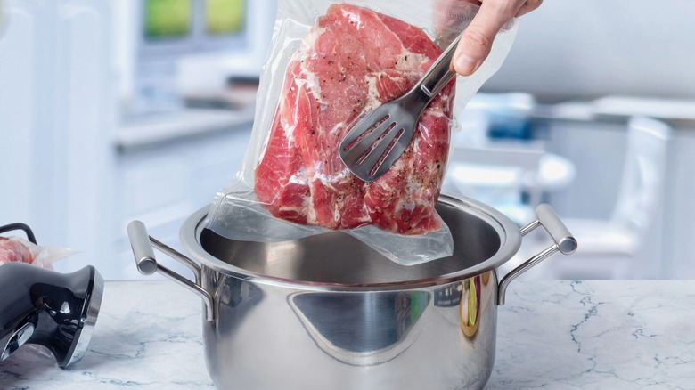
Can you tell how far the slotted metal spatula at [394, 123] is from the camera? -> Its depth is about 36.8in.
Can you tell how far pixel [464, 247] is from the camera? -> Its depth is about 40.9in.
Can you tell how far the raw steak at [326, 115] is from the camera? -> Its depth is about 36.7in.
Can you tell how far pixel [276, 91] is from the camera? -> Its depth is about 37.7in.
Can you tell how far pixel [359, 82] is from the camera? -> Its depth is about 36.8in.
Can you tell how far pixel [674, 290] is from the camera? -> Its depth is about 45.1in.
